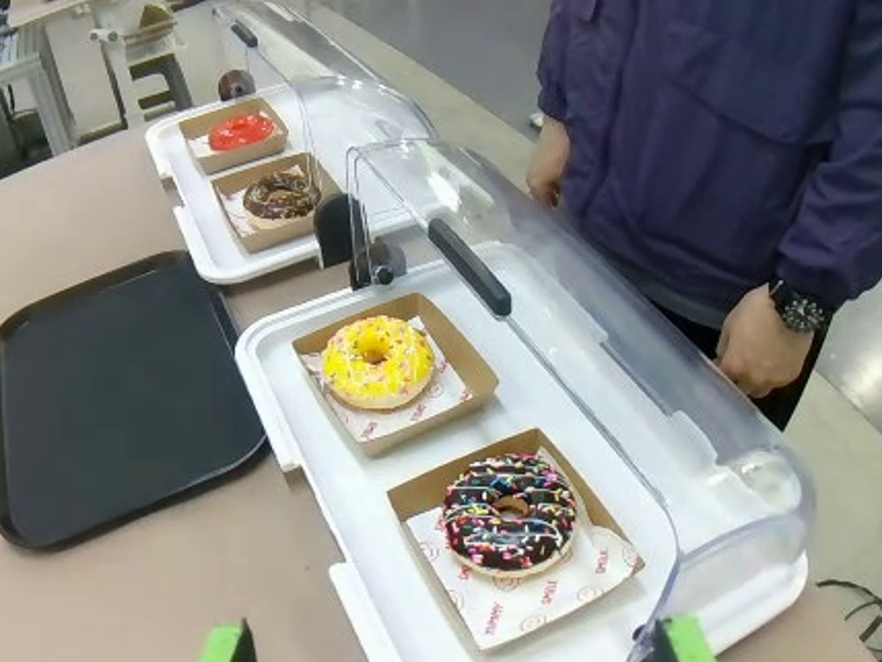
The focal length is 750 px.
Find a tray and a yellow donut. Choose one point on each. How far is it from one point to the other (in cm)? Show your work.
Tray: at (120, 411), depth ≈ 68.9 cm
Yellow donut: at (376, 359), depth ≈ 64.2 cm
Gap in the image plane ≈ 25.4 cm
Depth gap = 68.9 - 64.2 = 4.7 cm
Straight-line distance = √(gap in the image plane² + depth gap²) = √(25.4² + 4.7²) = 25.8 cm
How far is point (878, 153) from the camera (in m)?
0.473
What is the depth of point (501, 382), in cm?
62.2
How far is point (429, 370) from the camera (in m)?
0.609
